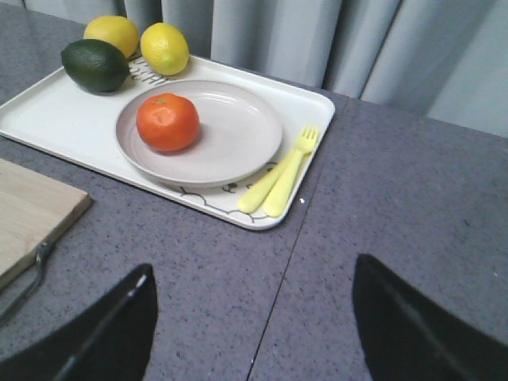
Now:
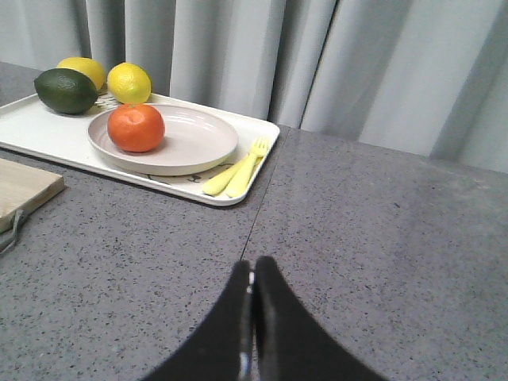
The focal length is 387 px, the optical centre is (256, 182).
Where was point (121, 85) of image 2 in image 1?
[154, 54]
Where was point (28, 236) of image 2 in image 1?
[53, 273]
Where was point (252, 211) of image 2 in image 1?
[291, 235]
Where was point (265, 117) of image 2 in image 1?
[320, 85]
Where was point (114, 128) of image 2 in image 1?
[143, 128]
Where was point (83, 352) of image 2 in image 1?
out of view
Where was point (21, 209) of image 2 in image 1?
[44, 241]
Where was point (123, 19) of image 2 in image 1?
out of view
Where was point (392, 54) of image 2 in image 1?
[485, 16]
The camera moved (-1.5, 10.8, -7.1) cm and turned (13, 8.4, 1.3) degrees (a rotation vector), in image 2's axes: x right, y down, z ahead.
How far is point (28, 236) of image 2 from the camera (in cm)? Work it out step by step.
Match in image 1: (53, 273)
Lens distortion: small
With the camera's turn undone = (53, 273) rotated by (-13, -8.4, -1.3) degrees = (-46, 394)
Disparity in y = 394 - 236 = 158 px
Pixels from centre = 394 - 182 = 212 px
Depth = (focal length * move down - pixels from centre * move ahead) / disparity = (387 * 10.8 - 212 * (-7.1)) / 158 = (4179.6 - (-1505.2)) / 158 = 5684.8 / 158 = 36.0 cm
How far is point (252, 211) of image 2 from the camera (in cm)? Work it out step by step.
Match in image 1: (291, 235)
Lens distortion: small
With the camera's turn undone = (291, 235) rotated by (-13, -8.4, -1.3) degrees = (237, 329)
Disparity in y = 329 - 211 = 118 px
Pixels from centre = 329 - 182 = 147 px
Depth = (focal length * move down - pixels from centre * move ahead) / disparity = (387 * 10.8 - 147 * (-7.1)) / 118 = (4179.6 - (-1043.7)) / 118 = 5223.3 / 118 = 44.3 cm
